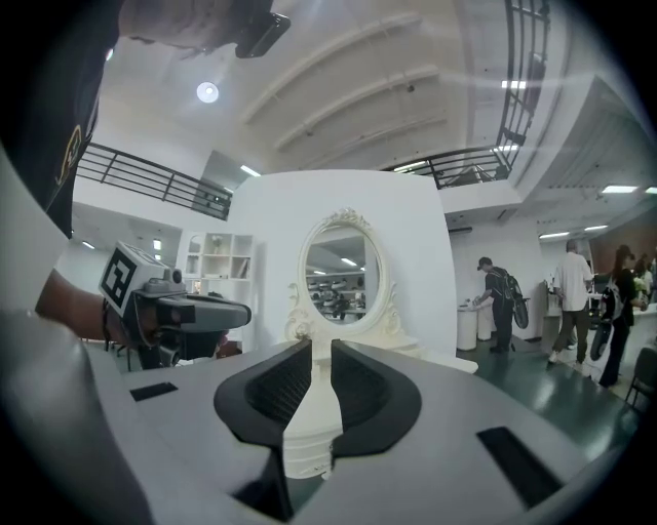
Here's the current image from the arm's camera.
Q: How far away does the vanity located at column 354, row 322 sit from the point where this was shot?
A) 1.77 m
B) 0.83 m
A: B
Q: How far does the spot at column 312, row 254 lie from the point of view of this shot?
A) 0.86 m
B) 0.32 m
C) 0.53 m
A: A
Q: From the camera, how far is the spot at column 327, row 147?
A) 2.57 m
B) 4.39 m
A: B
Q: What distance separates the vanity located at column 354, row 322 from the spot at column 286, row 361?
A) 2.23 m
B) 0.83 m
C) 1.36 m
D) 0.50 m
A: B
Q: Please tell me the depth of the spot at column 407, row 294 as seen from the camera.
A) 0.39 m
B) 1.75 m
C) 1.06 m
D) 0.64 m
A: C
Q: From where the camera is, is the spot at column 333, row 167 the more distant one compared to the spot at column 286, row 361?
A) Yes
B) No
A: A
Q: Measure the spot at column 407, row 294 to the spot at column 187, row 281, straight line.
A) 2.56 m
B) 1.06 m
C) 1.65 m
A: A
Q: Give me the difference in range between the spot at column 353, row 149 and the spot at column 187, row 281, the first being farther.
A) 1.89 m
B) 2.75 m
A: B
